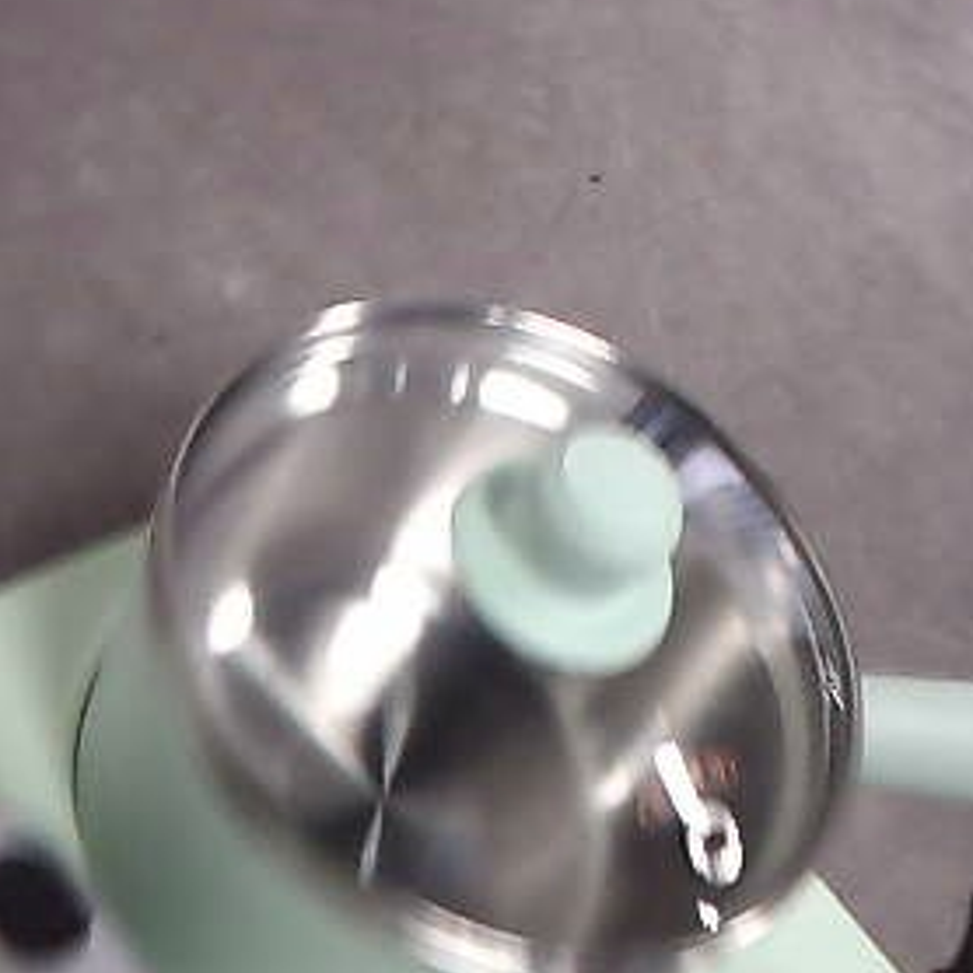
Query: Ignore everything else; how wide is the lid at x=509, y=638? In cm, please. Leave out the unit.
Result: 15.3
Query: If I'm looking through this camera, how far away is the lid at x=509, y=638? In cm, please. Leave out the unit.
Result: 30.9
